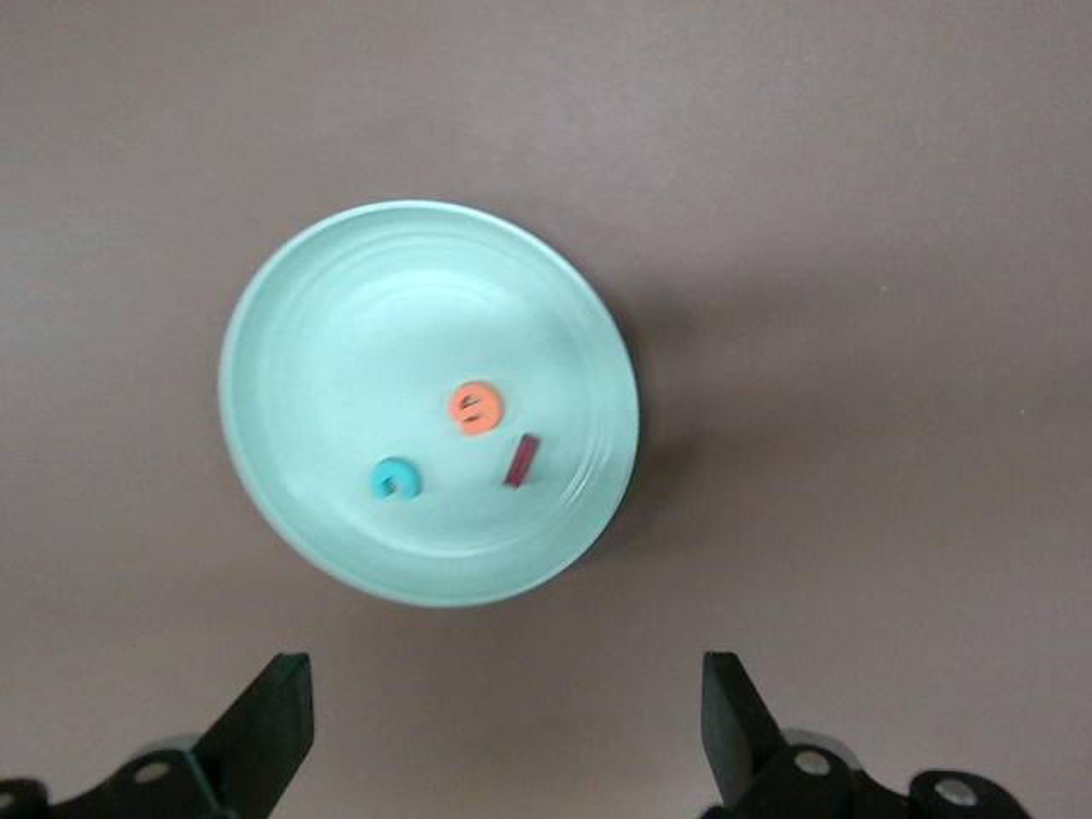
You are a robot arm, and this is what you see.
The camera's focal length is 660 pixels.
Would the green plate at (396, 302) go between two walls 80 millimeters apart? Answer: nope
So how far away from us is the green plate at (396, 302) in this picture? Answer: about 313 millimeters
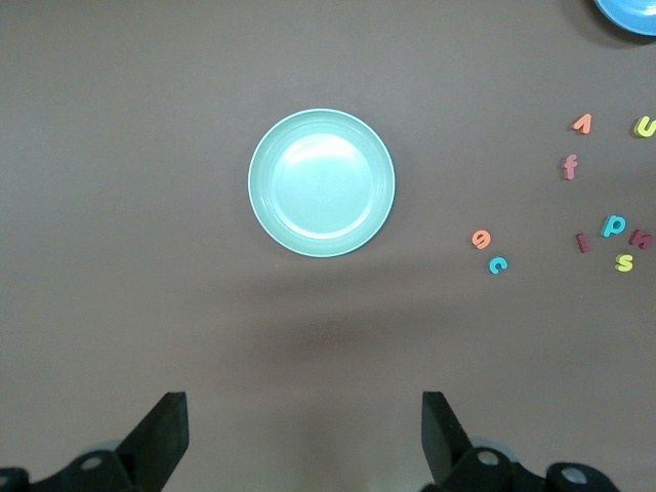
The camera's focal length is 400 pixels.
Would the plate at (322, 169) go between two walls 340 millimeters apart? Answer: yep
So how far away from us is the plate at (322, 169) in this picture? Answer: about 548 millimeters
